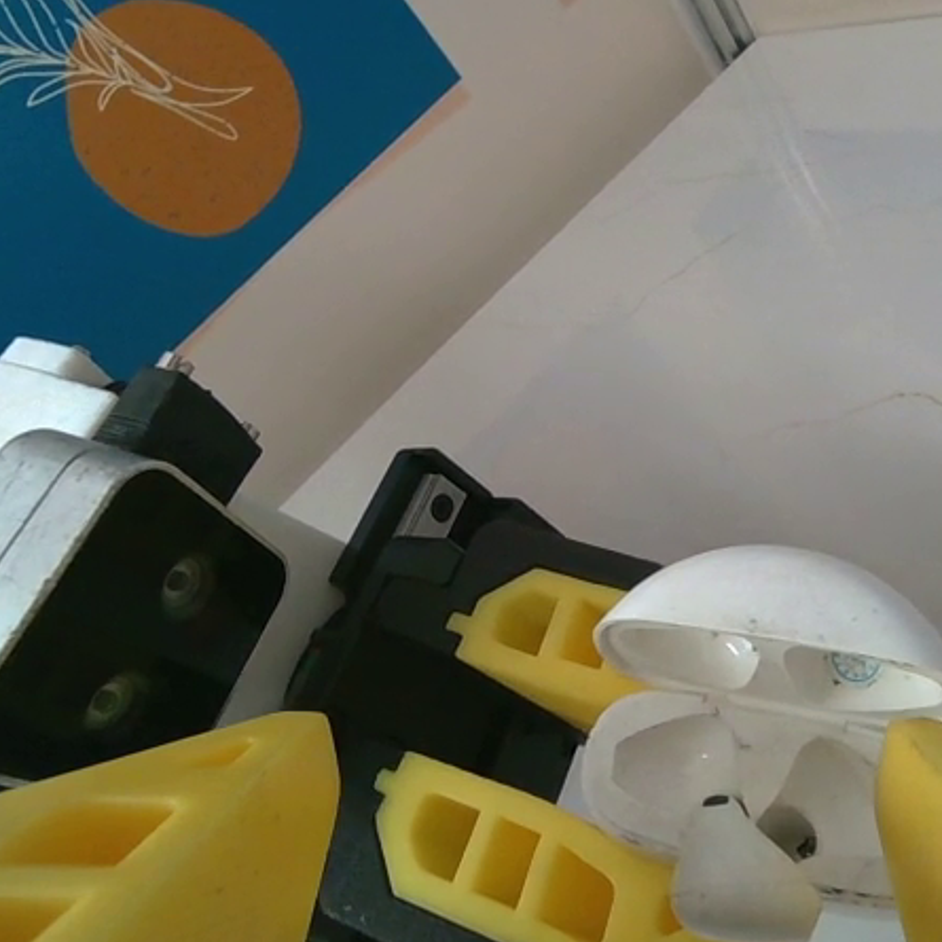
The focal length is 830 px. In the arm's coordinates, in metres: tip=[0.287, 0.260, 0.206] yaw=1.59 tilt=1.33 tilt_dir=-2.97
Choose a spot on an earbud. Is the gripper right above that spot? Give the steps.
Earbud: at (744, 881)
Going straight down, the gripper lands at: (683, 817)
Offset right in the image ≈ 0.007 m
Offset up in the image ≈ -0.009 m
Image right, in the arm's axes = (cos(yaw), sin(yaw)) = (cos(1.59), sin(1.59)) = (-0.019, 1.000)
Image up, in the arm's axes = (-sin(yaw), cos(yaw)) = (-1.000, -0.019)
Move = offset right * image right + offset up * image up = 0.007 * (-0.019, 1.000) + (-0.009) * (-1.000, -0.019) = (0.009, 0.007) m
Target = tip + move = (0.287, 0.260) + (0.009, 0.007) = (0.296, 0.267) m
Distance to move = sqrt(0.009^2 + 0.007^2) = 0.011 m
Lined up (within 0.02 m)? 0.011 < 0.02, so yes
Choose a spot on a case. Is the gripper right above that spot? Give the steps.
Case: at (790, 614)
Going straight down, the gripper lands at: (683, 817)
Offset right in the image ≈ 0.022 m
Offset up in the image ≈ 0.015 m
Image right, in the arm's axes = (cos(yaw), sin(yaw)) = (cos(1.59), sin(1.59)) = (-0.019, 1.000)
Image up, in the arm's axes = (-sin(yaw), cos(yaw)) = (-1.000, -0.019)
Move = offset right * image right + offset up * image up = 0.022 * (-0.019, 1.000) + 0.015 * (-1.000, -0.019) = (-0.015, 0.022) m
Target = tip + move = (0.287, 0.260) + (-0.015, 0.022) = (0.272, 0.282) m
Distance to move = sqrt((-0.015)^2 + 0.022^2) = 0.027 m
Lined up (within 0.02 m)? 0.027 >= 0.02, so no
